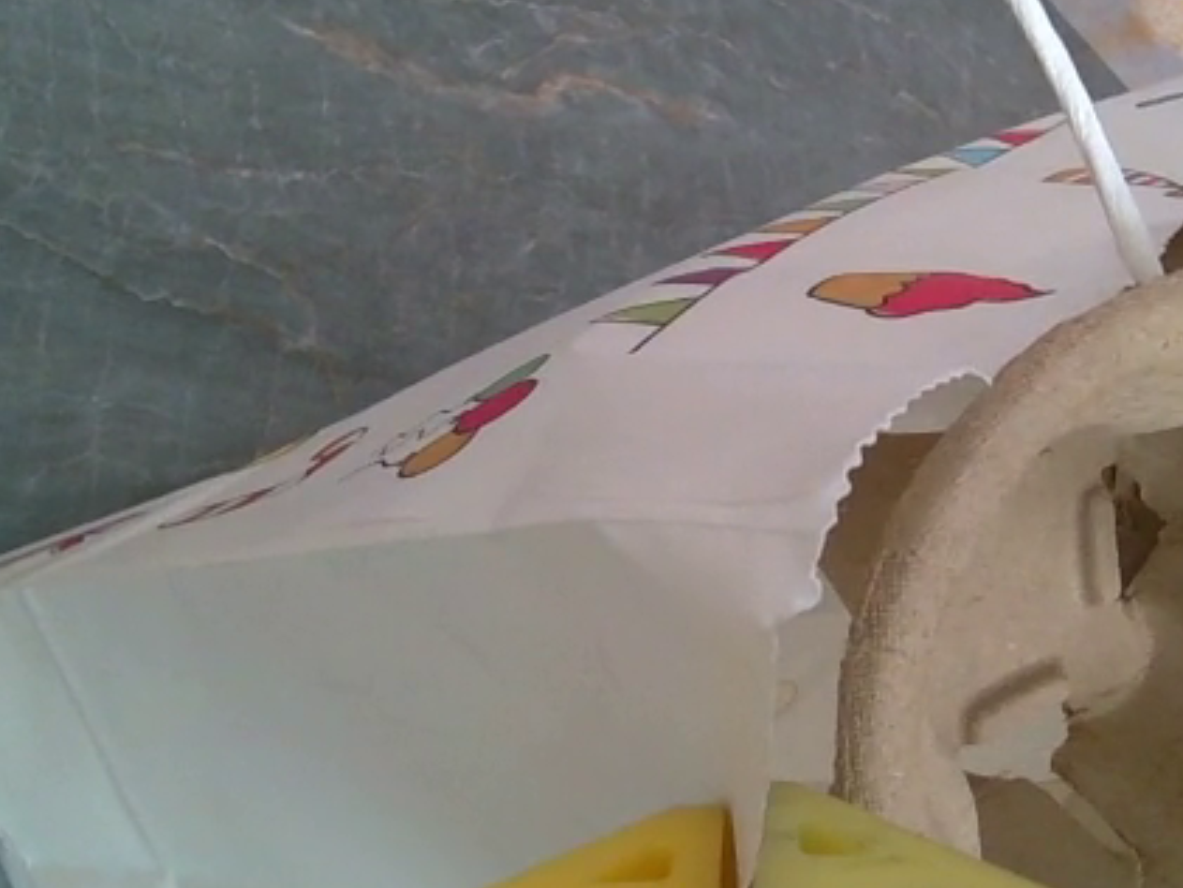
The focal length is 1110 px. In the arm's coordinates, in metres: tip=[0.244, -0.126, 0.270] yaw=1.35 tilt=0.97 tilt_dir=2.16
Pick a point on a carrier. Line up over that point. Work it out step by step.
Carrier: pixel (1175, 403)
Going straight down, the gripper lands at: (36, 717)
Gap right in the image ≈ 0.038 m
Gap up in the image ≈ 0.040 m
Image right, in the arm's axes = (cos(yaw), sin(yaw)) = (cos(1.35), sin(1.35)) = (0.219, 0.976)
Image up, in the arm's axes = (-sin(yaw), cos(yaw)) = (-0.976, 0.219)
Move = gap right * image right + gap up * image up = 0.038 * (0.219, 0.976) + 0.040 * (-0.976, 0.219) = (-0.031, 0.046) m
New position = tip + move = (0.244, -0.126) + (-0.031, 0.046) = (0.213, -0.080) m
Distance to move = sqrt((-0.031)^2 + 0.046^2) = 0.055 m
Lined up before moving (within 0.02 m)? 0.055 >= 0.02, so no
